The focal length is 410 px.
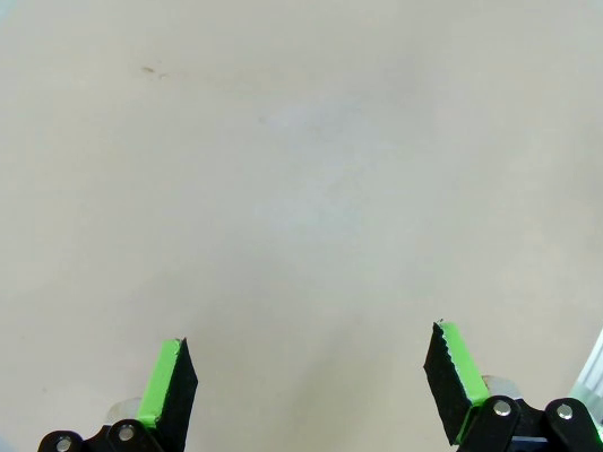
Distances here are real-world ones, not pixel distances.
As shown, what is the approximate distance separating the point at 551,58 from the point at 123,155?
1.214 feet

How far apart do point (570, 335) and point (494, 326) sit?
8.4cm

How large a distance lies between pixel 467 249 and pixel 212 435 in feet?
0.76

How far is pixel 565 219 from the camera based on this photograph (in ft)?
0.97

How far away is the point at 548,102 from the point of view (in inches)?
11.79

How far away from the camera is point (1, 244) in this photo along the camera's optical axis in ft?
0.86

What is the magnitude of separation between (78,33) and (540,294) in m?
0.43

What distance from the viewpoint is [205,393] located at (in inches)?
10.49

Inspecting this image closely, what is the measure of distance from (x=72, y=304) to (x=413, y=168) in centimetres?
26.6

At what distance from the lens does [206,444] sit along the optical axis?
0.866 ft

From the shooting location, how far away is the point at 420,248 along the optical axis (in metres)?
0.28

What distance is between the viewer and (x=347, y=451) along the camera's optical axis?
0.27 meters

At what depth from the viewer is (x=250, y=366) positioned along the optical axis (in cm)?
27.0

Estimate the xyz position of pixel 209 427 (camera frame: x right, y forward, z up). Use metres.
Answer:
(-0.065, 0.265, -0.145)

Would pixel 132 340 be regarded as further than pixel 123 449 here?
Yes

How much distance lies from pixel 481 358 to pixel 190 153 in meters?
0.26

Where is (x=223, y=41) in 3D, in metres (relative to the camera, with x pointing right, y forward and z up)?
(-0.057, 0.282, 0.139)

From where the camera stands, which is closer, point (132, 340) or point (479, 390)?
point (479, 390)

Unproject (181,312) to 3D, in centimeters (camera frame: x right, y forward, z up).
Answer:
(-8.2, 26.9, -5.9)

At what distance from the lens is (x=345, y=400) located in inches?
10.76

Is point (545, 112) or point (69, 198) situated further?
point (545, 112)
